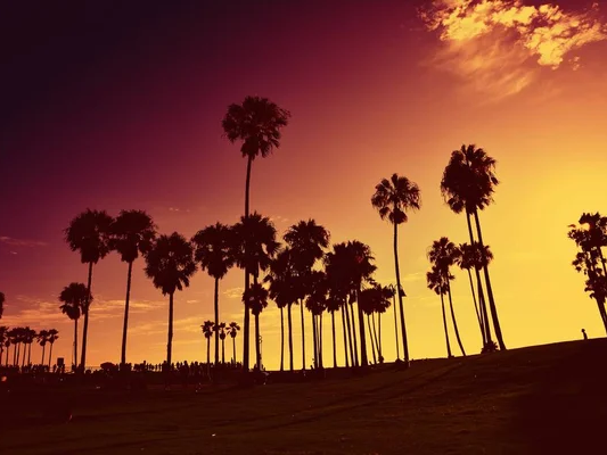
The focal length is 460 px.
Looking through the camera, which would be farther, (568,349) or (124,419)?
(568,349)

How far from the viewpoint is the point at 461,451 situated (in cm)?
1230

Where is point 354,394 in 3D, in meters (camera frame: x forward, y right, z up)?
(30.52, 3.44, -11.17)

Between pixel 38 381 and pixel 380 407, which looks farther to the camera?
pixel 38 381

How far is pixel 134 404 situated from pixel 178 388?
11804mm

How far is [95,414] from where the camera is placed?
2788 cm

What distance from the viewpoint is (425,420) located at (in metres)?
18.3

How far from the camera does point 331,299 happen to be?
73.9 meters

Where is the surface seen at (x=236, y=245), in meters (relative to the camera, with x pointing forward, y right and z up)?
(55.44, -8.08, -2.12)

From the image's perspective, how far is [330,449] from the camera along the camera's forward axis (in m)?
13.6

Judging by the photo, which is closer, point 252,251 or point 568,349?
point 568,349

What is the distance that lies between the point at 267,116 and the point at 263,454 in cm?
3756

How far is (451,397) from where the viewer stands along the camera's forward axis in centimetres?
2423

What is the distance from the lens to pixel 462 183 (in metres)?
48.0

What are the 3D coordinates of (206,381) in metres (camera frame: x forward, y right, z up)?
(52.38, -10.99, -17.55)

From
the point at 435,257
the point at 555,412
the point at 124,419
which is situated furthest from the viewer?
the point at 435,257

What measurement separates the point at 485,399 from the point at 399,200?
3197 centimetres

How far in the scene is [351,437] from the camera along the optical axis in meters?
15.6

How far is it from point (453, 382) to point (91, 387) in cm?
3815

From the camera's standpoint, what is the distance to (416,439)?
14465 mm

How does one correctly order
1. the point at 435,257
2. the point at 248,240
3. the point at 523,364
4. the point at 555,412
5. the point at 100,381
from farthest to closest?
1. the point at 435,257
2. the point at 100,381
3. the point at 248,240
4. the point at 523,364
5. the point at 555,412

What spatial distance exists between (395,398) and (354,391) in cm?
599

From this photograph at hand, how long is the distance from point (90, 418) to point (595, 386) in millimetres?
26595
